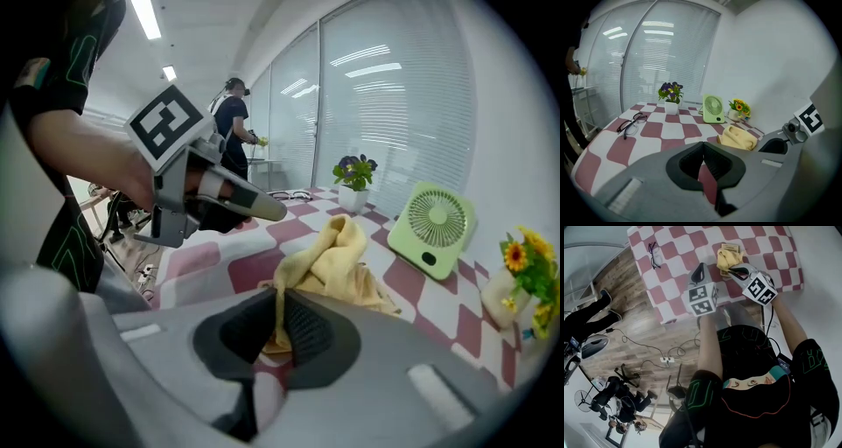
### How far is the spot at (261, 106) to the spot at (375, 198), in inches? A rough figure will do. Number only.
85

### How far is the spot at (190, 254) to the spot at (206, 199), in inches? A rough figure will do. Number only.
4

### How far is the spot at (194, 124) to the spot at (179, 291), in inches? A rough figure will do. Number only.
7

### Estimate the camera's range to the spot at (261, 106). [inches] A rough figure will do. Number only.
66

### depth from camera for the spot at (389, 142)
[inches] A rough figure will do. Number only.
21

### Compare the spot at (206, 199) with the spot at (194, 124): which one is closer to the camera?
spot at (194, 124)

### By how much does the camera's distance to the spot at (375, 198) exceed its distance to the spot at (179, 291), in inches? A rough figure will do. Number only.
23

